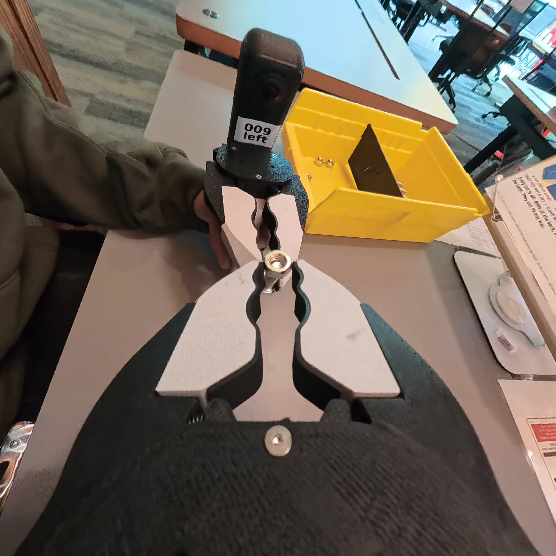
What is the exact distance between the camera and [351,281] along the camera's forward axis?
35.0cm

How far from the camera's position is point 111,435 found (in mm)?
54

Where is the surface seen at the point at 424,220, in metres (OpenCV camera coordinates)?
(0.227, -0.089, 0.363)

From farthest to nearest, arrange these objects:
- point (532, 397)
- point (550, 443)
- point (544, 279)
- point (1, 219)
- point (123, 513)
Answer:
1. point (532, 397)
2. point (550, 443)
3. point (544, 279)
4. point (1, 219)
5. point (123, 513)

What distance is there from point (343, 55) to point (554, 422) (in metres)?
0.91

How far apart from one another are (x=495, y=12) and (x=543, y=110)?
7.404ft

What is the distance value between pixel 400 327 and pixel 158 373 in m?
0.35

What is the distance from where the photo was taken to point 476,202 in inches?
14.85

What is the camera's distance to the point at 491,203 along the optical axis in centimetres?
36.3

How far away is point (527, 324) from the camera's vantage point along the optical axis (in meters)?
0.41

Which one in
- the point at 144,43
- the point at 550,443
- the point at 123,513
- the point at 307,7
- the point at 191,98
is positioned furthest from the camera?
the point at 144,43

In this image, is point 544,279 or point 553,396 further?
point 553,396

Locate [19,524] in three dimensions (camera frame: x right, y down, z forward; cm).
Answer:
(-17.8, 17.0, 16.1)

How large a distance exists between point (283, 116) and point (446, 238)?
0.44 meters

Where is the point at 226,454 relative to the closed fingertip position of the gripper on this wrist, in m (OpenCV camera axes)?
(-0.011, 0.044, -0.097)

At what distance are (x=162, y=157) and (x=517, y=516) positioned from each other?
0.56m

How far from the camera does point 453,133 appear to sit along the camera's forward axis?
2.73 metres

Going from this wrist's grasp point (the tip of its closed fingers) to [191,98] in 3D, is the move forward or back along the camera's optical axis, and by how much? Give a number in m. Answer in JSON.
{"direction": "forward", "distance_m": 0.285}

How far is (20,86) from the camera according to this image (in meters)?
0.23

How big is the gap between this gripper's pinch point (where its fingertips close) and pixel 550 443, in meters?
0.48

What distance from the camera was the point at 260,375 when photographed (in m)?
0.07

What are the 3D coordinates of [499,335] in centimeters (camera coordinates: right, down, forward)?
(36.4, 9.4, 38.3)

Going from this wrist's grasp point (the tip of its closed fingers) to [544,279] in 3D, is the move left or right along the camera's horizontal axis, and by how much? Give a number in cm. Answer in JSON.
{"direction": "right", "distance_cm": 33.8}

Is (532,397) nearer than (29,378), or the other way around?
(29,378)

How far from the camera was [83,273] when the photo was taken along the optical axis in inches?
11.00

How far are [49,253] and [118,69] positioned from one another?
6.475 ft

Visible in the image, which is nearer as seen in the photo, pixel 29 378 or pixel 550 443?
pixel 29 378
